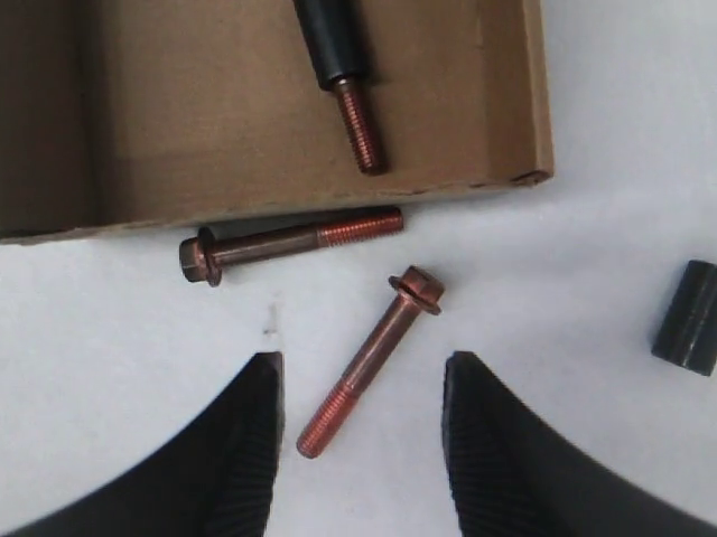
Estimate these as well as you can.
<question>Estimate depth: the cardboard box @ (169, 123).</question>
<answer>0.20 metres</answer>
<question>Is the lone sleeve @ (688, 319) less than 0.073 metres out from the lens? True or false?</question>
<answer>false</answer>
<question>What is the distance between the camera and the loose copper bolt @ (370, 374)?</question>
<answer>0.19 metres</answer>
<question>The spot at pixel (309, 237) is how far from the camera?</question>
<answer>0.19 metres</answer>
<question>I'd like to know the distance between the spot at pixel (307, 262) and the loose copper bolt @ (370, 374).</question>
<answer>0.05 metres</answer>
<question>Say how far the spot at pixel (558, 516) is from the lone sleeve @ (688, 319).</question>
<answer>0.15 metres</answer>
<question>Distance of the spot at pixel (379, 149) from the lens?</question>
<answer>0.19 metres</answer>
